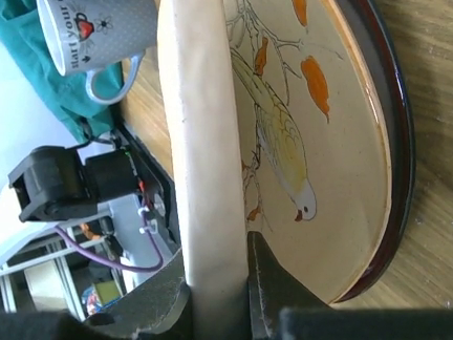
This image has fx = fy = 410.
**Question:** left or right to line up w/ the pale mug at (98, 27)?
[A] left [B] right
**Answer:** [A] left

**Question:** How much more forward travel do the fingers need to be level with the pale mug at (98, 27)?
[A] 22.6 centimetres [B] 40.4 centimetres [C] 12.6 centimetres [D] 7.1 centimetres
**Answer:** [A] 22.6 centimetres

